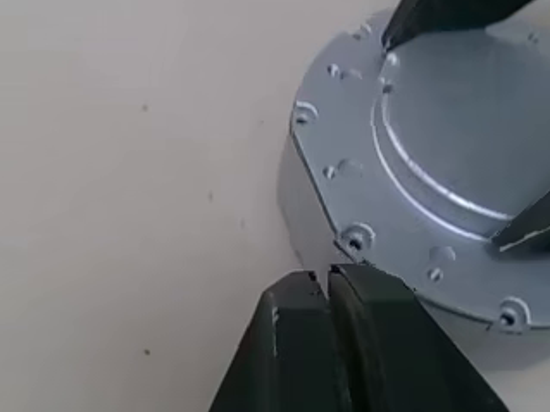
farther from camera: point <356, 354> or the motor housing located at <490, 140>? the motor housing located at <490, 140>
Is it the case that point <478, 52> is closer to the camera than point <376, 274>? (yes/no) no
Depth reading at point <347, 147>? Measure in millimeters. 151 millimeters
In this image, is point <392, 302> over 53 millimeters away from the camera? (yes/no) yes
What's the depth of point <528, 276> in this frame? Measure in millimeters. 137 millimeters
